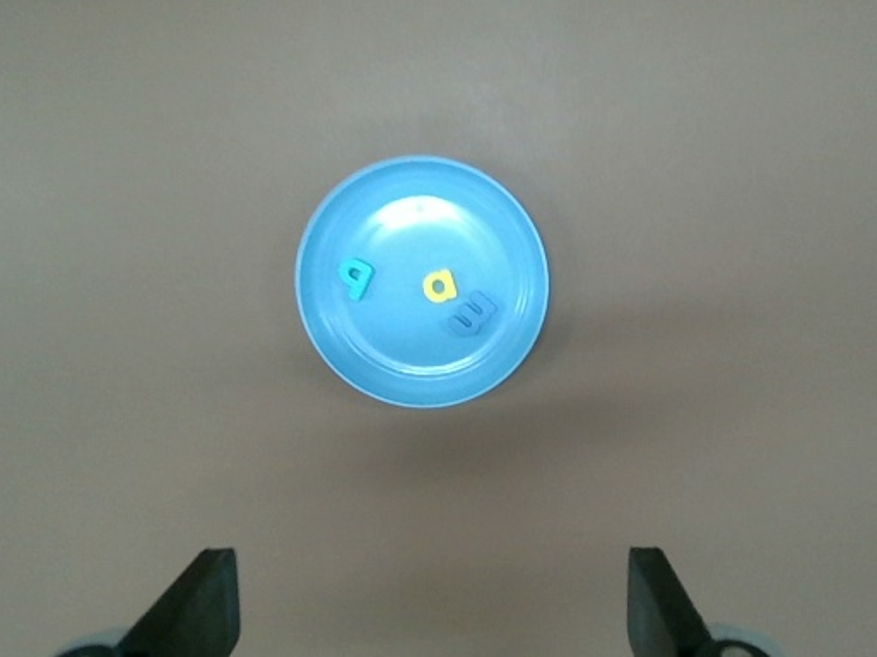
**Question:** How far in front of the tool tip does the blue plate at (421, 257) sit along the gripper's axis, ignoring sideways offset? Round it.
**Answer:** 15 in

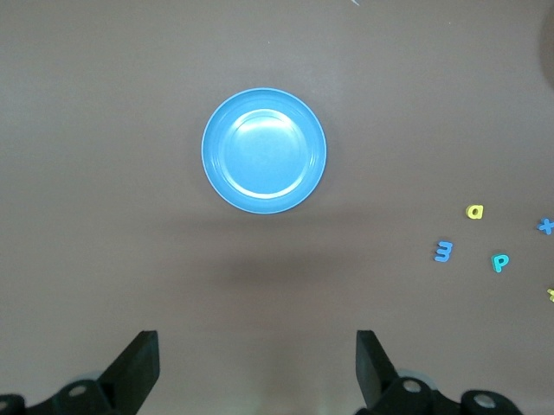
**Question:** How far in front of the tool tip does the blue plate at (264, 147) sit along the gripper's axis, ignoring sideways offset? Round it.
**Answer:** 16 in

